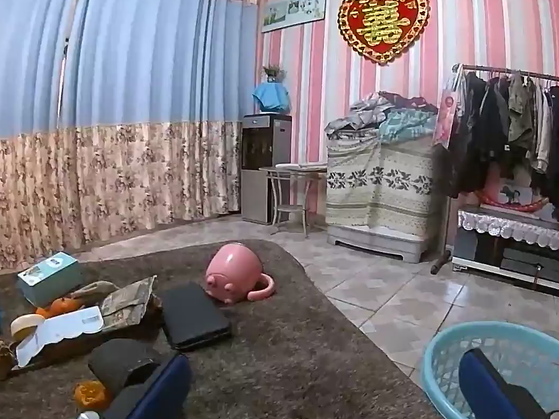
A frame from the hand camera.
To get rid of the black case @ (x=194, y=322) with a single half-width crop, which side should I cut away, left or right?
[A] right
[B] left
B
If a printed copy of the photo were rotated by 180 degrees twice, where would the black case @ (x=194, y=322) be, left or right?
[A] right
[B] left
B
